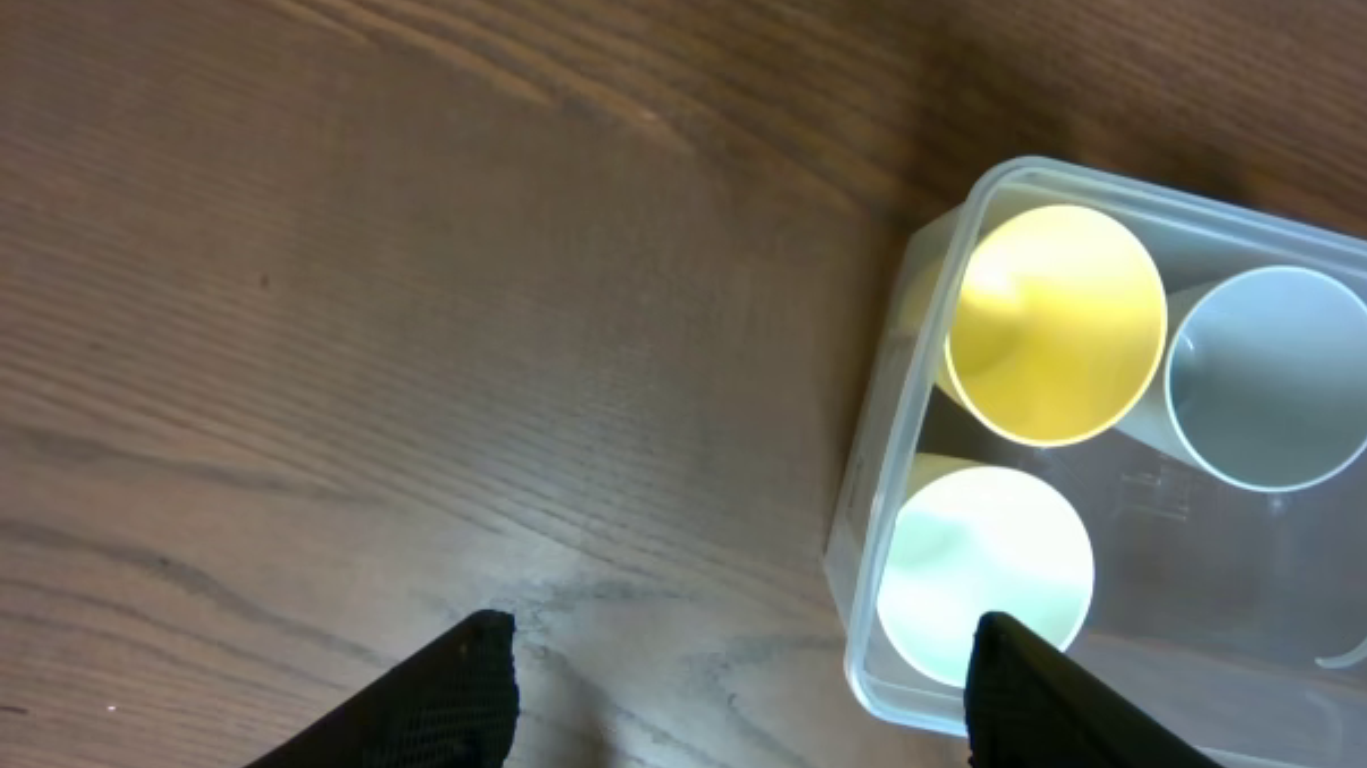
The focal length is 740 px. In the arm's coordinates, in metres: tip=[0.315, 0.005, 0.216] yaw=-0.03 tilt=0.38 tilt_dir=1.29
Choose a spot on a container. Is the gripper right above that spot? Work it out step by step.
Container: pixel (1266, 630)
Where the gripper would land: (679, 423)
Offset right in the image ≈ 0.283 m
Offset up in the image ≈ -0.104 m
Image right, in the arm's axes = (cos(yaw), sin(yaw)) = (cos(-0.03), sin(-0.03)) = (1.000, -0.030)
Image up, in the arm's axes = (-sin(yaw), cos(yaw)) = (0.030, 1.000)
Move = offset right × image right + offset up × image up = 0.283 × (1.000, -0.030) + (-0.104) × (0.030, 1.000) = (0.280, -0.112) m
New position = tip + move = (0.315, 0.005) + (0.280, -0.112) = (0.595, -0.107) m
Length of the move = √(0.280² + (-0.112)²) = 0.302 m
Lined up (within 0.02 m)? 0.302 ≥ 0.02, so no
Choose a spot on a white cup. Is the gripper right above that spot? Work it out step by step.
White cup: pixel (989, 551)
Where the gripper would land: (679, 423)
Offset right in the image ≈ 0.103 m
Offset up in the image ≈ -0.034 m
Image right, in the arm's axes = (cos(yaw), sin(yaw)) = (cos(-0.03), sin(-0.03)) = (1.000, -0.030)
Image up, in the arm's axes = (-sin(yaw), cos(yaw)) = (0.030, 1.000)
Move = offset right × image right + offset up × image up = 0.103 × (1.000, -0.030) + (-0.034) × (0.030, 1.000) = (0.102, -0.037) m
New position = tip + move = (0.315, 0.005) + (0.102, -0.037) = (0.417, -0.032) m
Length of the move = √(0.102² + (-0.037)²) = 0.109 m
Lined up (within 0.02 m)? 0.109 ≥ 0.02, so no
